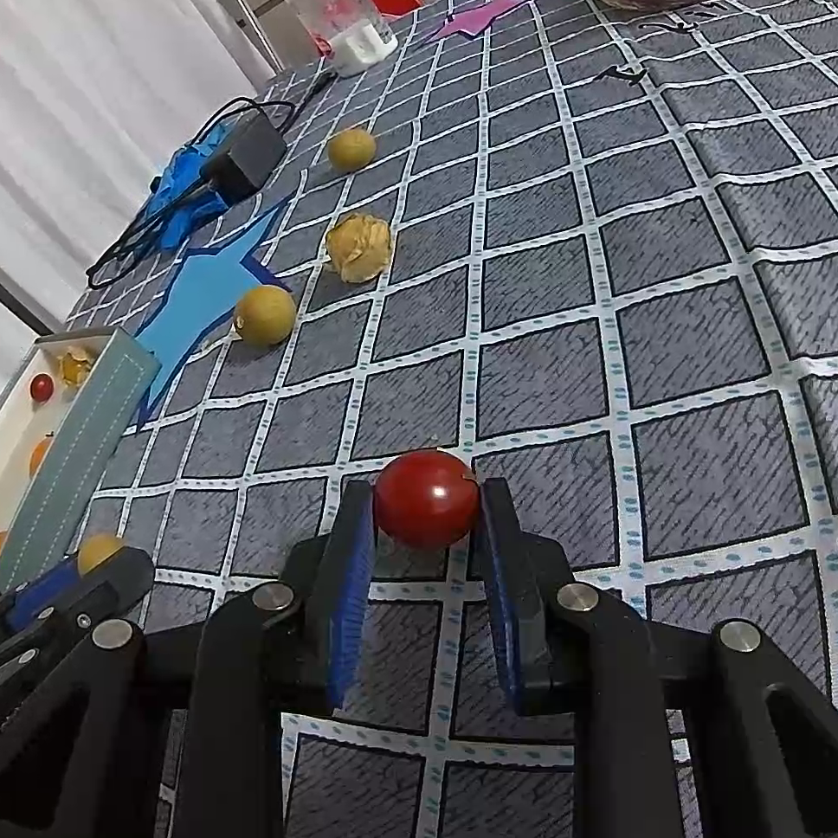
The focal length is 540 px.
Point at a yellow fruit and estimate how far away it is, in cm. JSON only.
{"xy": [353, 147], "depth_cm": 28.7}
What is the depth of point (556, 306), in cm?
15.9
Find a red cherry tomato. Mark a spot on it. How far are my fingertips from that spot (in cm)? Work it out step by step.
Where the fingertips would meet: at (432, 505), depth ≈ 12.9 cm
Red cherry tomato: at (425, 502), depth ≈ 10.9 cm
Ahead = object depth - fingertip depth = 10.9 - 12.9 = -2.0 cm
Right of the fingertips ≈ -0.2 cm
Down from the fingertips ≈ -0.6 cm
Straight-line distance = √(ahead² + right² + down²) = √((-2.0)² + (-0.2)² + (-0.6)²) = 2.1 cm
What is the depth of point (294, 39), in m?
1.388
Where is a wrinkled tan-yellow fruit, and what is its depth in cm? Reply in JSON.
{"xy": [267, 311], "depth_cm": 21.1}
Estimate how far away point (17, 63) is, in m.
0.670
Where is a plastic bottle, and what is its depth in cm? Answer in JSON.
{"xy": [344, 22], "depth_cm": 42.1}
